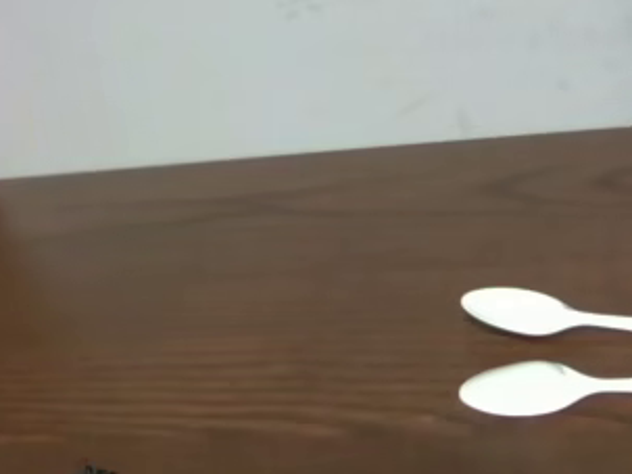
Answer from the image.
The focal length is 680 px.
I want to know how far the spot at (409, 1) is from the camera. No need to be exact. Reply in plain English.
The camera sees the spot at (409, 1) at a depth of 542 mm.
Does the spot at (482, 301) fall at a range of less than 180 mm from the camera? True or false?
false
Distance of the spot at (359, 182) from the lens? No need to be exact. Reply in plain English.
Measured from the camera, the spot at (359, 182) is 569 mm away.
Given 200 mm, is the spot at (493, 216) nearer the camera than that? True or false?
false
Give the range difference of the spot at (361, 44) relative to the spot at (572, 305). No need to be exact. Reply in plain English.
How much farther the spot at (361, 44) is than the spot at (572, 305) from the camera: 199 mm.
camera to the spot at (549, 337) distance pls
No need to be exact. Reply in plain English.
From the viewpoint of this photo, the spot at (549, 337) is 354 mm away.
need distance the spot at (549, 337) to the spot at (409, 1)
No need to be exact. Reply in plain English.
The straight-line distance between the spot at (549, 337) and the spot at (409, 1) is 311 mm.
